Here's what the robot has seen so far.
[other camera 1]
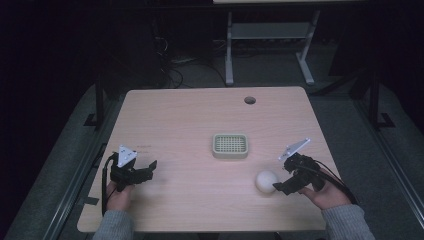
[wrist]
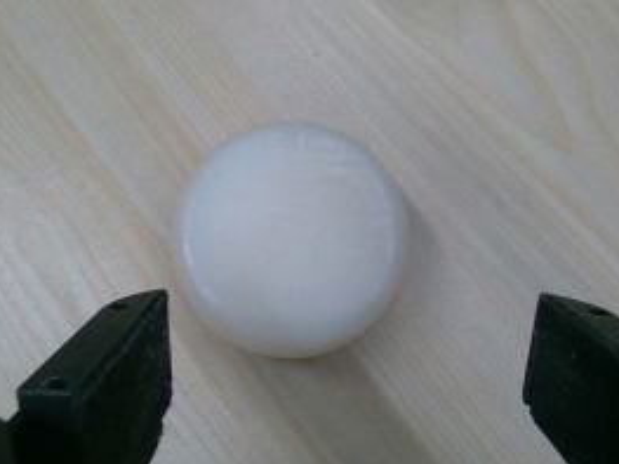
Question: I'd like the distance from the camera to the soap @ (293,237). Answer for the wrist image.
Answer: 0.136 metres.

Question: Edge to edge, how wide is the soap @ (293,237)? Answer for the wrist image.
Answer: 0.061 metres.

